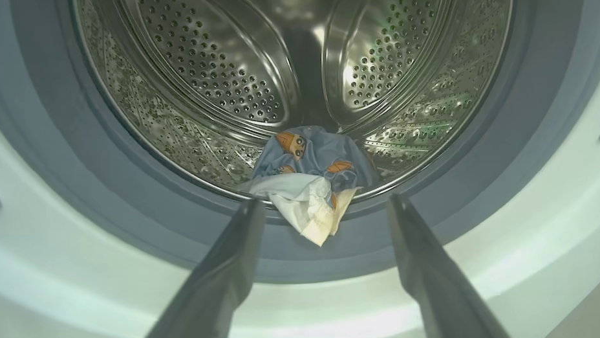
Query: Which is the more distant of the surface at [326, 112] and the white cloth at [306, 213]?
Options: the white cloth at [306, 213] | the surface at [326, 112]
Result: the surface at [326, 112]
Query: Distance of the surface at [544, 252] from the lens?
Options: 0.230 m | 0.384 m
Result: 0.230 m
Query: Quick one: depth of the surface at [53, 253]?
Options: 0.217 m | 0.110 m
Result: 0.217 m
Query: Judge whether the surface at [380, 39] lies more than 0.97 m away from the camera.
Options: Yes | No
Result: No
Query: Estimate how far the white cloth at [306, 213] lies from the surface at [305, 6] in the physical scene.
Options: 0.327 m | 0.605 m
Result: 0.327 m
